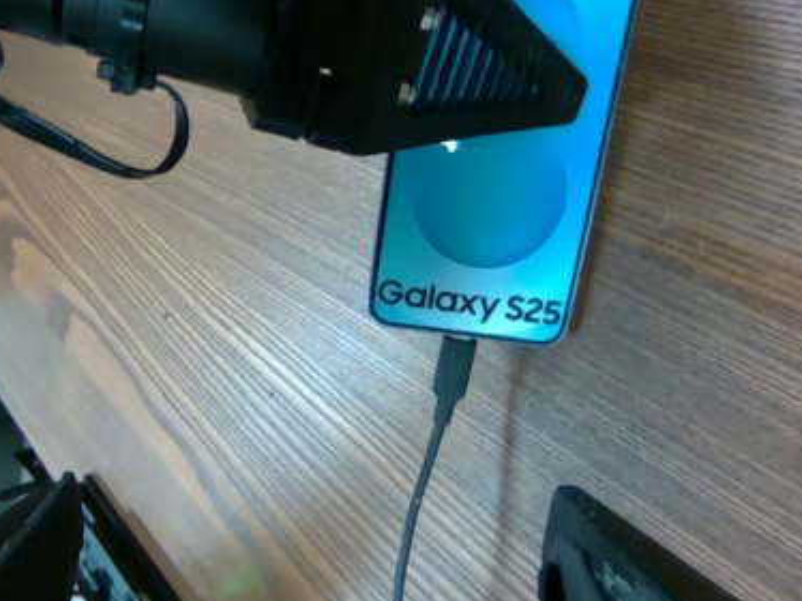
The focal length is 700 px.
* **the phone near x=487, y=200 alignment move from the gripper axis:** Right by 5.2 cm, then up by 0.1 cm.
